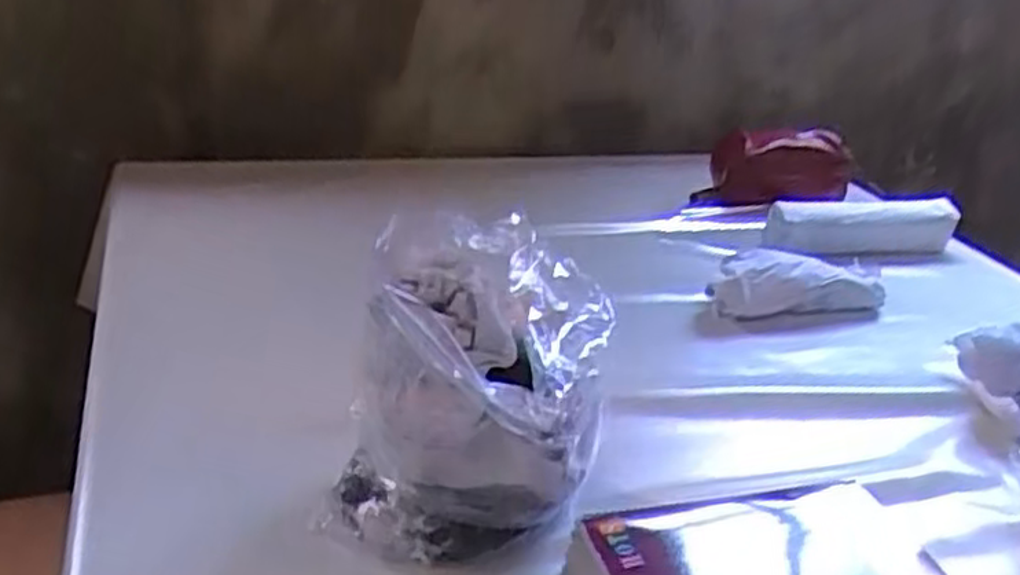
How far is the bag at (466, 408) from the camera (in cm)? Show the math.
Opposite edges: (512, 211), (444, 563)
Actual span ~ 27.1 cm
Span in the image = sqrt((512 - 444)**2 + (563 - 211)**2) = 359 px
Focal length ~ 920 px
Distance from the camera = focal length * actual span / span in the image = 920 * 27.1 / 359 = 69.4 cm
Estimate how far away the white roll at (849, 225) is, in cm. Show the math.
Opposite edges: (763, 229), (957, 224)
Actual span ~ 28.1 cm
Span in the image = sqrt((957 - 763)**2 + (229 - 224)**2) = 194 px
Distance from the camera = focal length * actual span / span in the image = 920 * 28.1 / 194 = 133.3 cm
